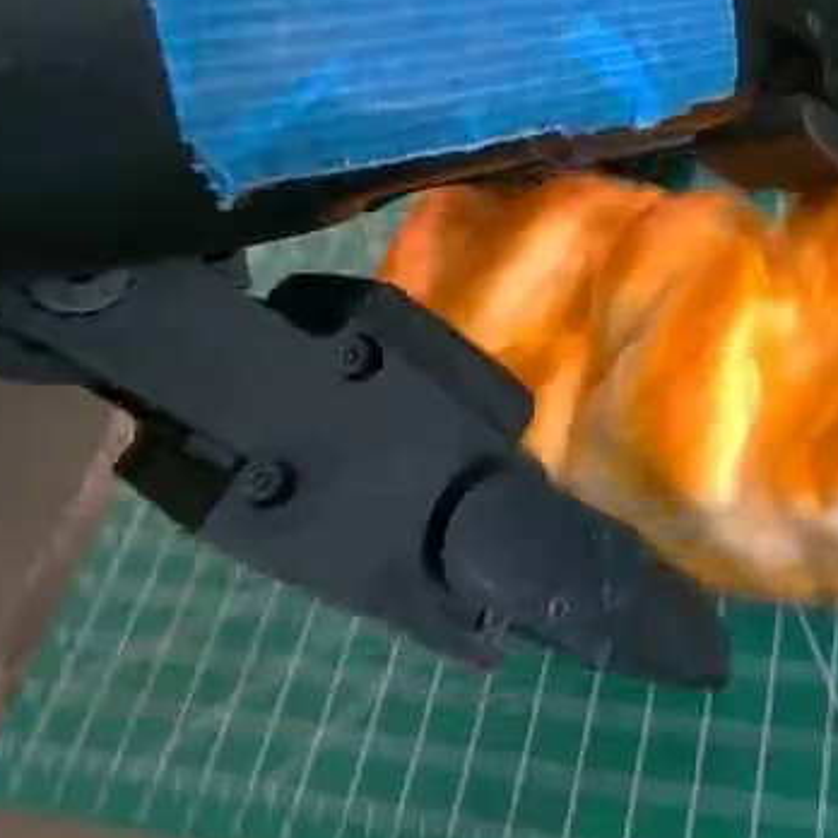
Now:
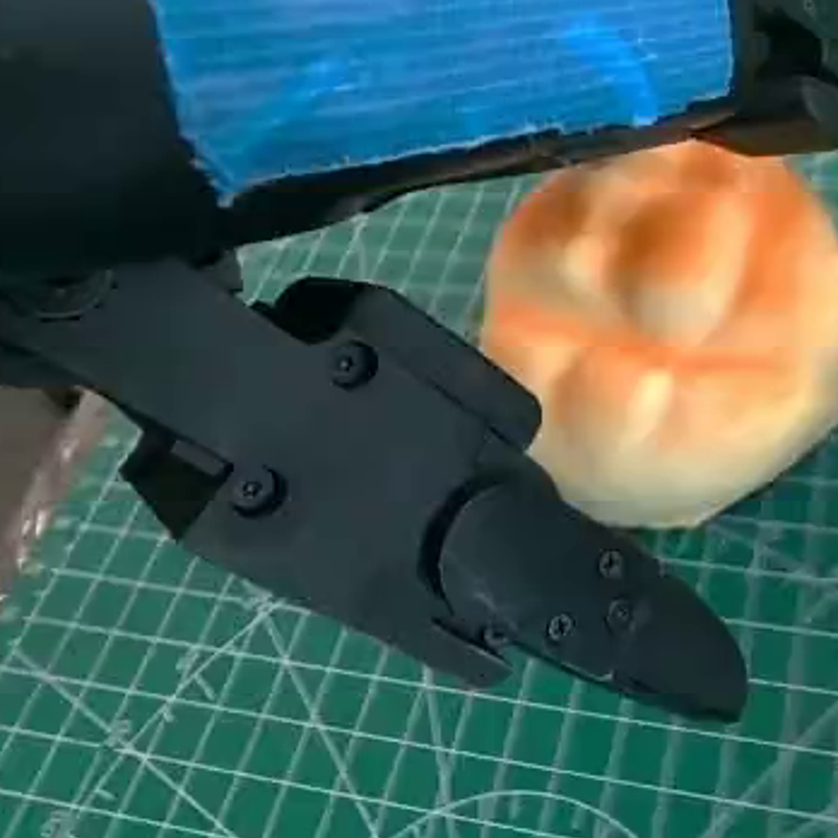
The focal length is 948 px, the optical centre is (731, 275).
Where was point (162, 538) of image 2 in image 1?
hidden
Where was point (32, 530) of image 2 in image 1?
hidden
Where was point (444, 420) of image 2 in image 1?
on the gripper
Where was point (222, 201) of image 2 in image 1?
on the gripper
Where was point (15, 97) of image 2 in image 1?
on the gripper
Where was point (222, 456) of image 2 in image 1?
on the gripper
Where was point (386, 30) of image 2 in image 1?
on the gripper
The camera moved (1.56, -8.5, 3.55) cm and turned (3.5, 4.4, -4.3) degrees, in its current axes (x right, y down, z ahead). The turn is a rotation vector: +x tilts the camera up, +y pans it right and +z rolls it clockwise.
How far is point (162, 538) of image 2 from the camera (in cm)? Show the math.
Match in image 1: hidden, so can't triangulate
Depth by eye ≈ 19.5 cm
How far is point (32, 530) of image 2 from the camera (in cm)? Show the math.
Match in image 1: hidden, so can't triangulate
Depth by eye ≈ 20.0 cm
